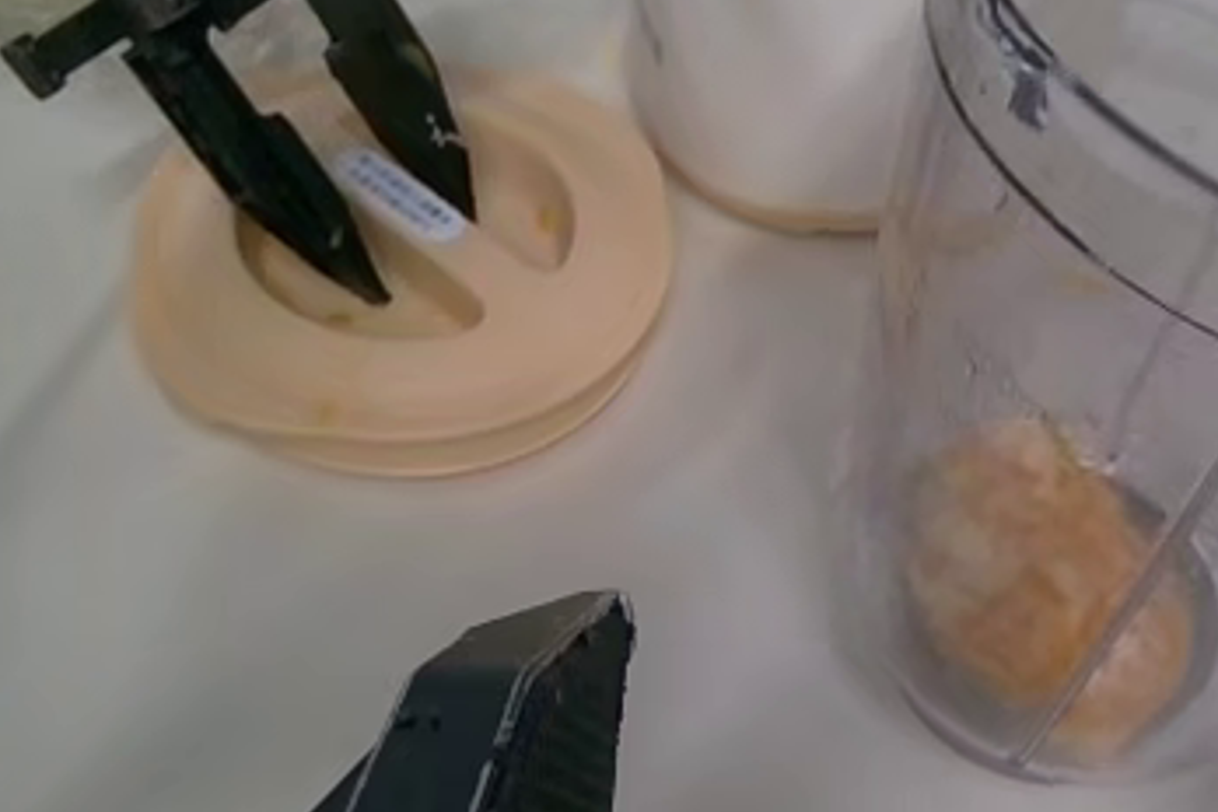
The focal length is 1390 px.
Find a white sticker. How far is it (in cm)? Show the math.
Position in the image: (376, 176)
Edge pixels: (340, 152), (457, 240)
Span in pixels = √((457 − 340)² + (240 − 152)²) = 146 px
Physical span ≈ 3.8 cm
Distance = focal length × physical span / span in pixels = 1390 × 3.8 / 146 = 36.2 cm
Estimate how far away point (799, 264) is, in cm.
38.6
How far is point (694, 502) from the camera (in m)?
0.340
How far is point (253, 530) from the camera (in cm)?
31.7
